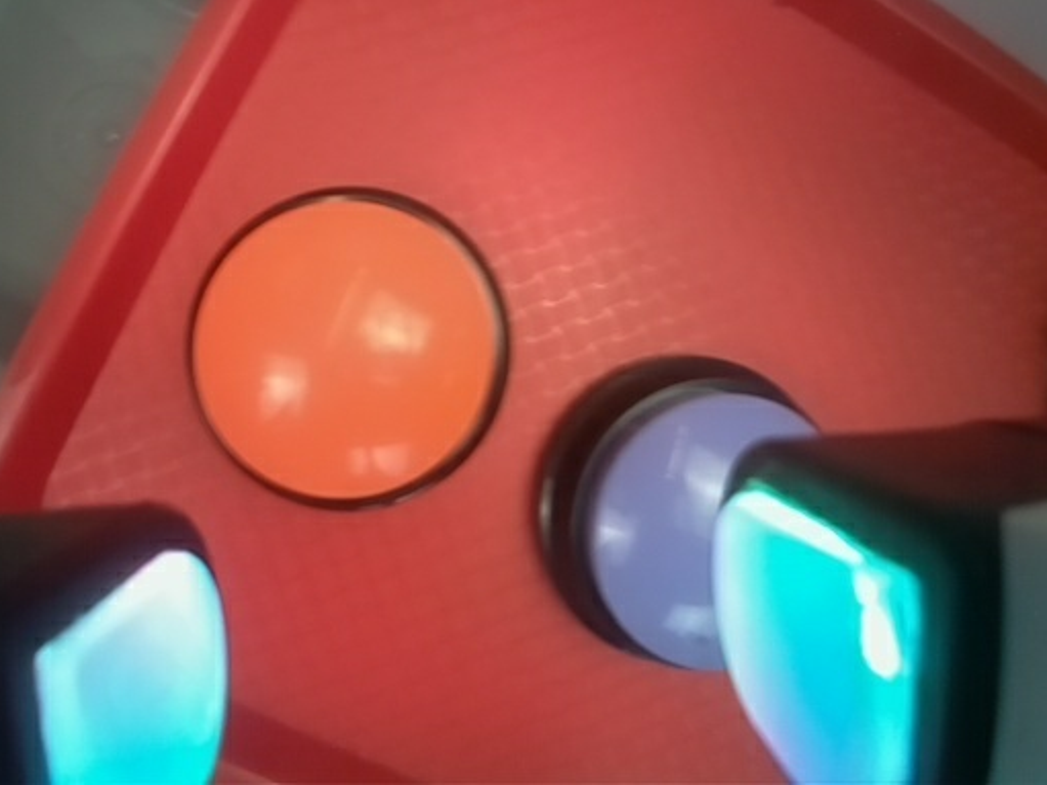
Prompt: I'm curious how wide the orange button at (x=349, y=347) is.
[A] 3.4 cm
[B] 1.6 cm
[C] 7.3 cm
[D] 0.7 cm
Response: C

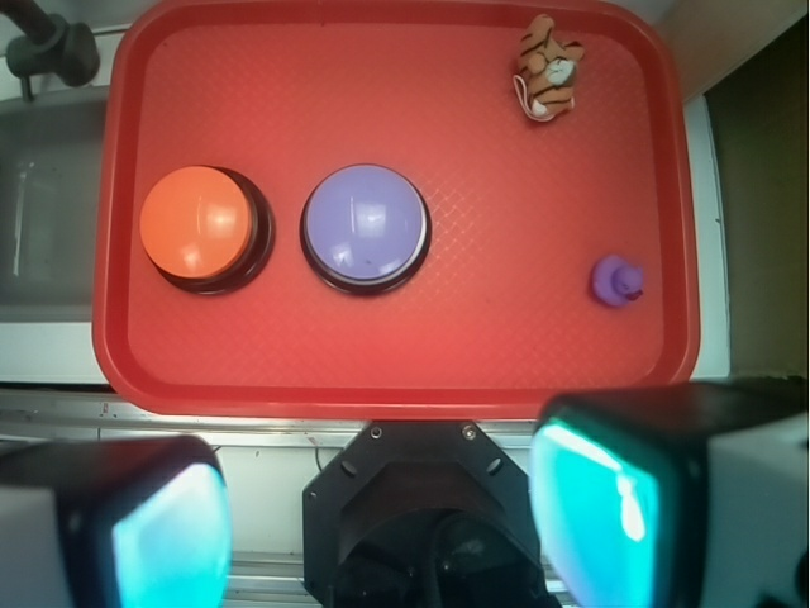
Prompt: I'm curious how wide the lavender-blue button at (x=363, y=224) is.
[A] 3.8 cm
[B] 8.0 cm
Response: B

